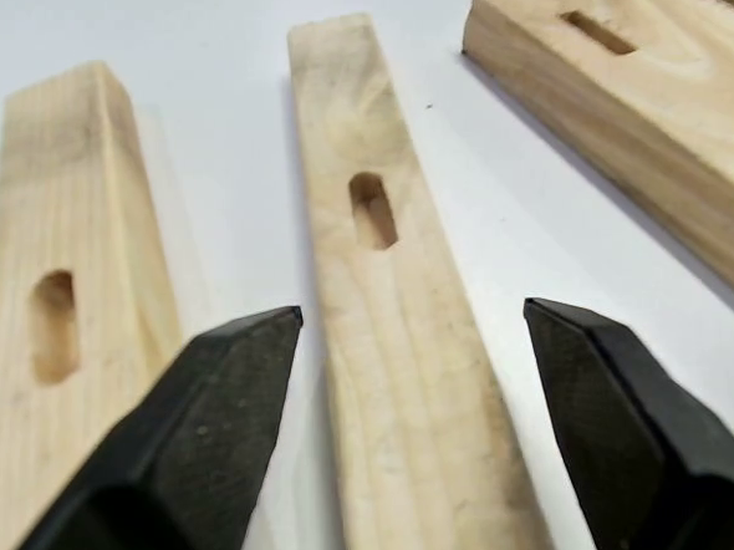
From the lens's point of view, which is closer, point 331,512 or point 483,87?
point 331,512

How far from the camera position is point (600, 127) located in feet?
0.49

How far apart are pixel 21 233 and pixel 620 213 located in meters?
0.20

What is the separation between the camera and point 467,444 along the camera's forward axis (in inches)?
3.25

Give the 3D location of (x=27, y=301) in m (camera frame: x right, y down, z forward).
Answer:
(-0.094, 0.008, 0.110)

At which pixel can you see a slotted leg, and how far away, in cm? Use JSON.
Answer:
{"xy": [387, 293], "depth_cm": 10.6}

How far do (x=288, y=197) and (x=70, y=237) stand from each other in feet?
0.22

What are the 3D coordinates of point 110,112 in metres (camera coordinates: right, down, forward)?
(-0.098, -0.062, 0.155)

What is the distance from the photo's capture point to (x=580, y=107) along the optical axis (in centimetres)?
15.5

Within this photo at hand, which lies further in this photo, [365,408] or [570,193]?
[570,193]

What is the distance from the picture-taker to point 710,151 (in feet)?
0.39

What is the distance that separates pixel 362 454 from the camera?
84 mm

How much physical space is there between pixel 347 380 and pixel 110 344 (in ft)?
0.21

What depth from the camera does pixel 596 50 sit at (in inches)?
6.19

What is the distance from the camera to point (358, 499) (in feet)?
0.26

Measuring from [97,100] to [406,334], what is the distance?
15.1cm

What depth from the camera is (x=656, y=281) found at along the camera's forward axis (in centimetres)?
12.3

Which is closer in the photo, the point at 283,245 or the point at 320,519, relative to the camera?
the point at 320,519
